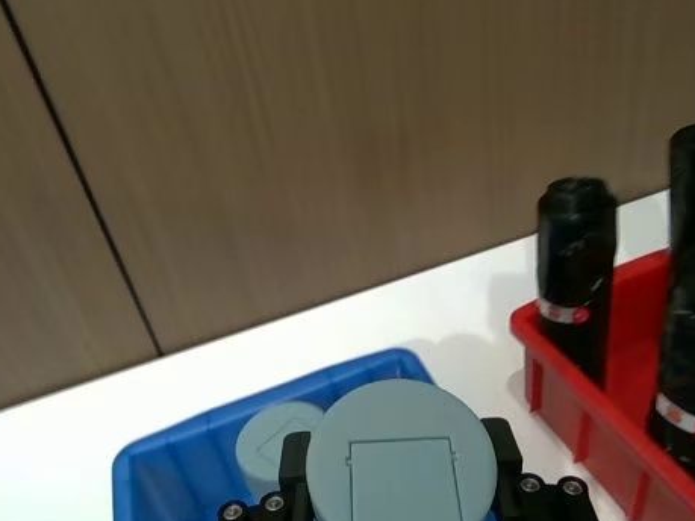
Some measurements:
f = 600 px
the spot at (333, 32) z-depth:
16.5 inches
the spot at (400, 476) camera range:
6.2 inches
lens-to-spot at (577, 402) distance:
13.0 inches
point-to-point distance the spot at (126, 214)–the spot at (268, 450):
8.9 inches
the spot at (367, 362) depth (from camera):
13.9 inches
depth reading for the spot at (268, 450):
11.4 inches
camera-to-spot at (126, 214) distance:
17.1 inches
